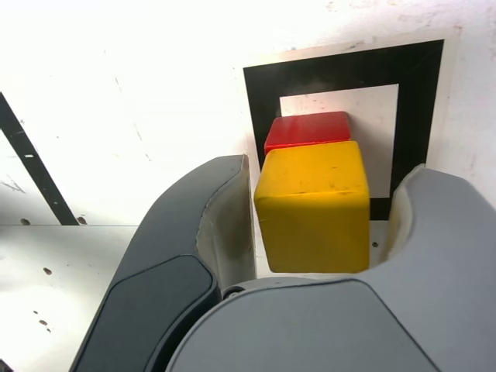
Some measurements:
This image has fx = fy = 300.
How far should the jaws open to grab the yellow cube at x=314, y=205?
1.6 inches
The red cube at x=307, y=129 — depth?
5.9 inches
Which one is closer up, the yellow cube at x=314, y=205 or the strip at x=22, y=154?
The yellow cube
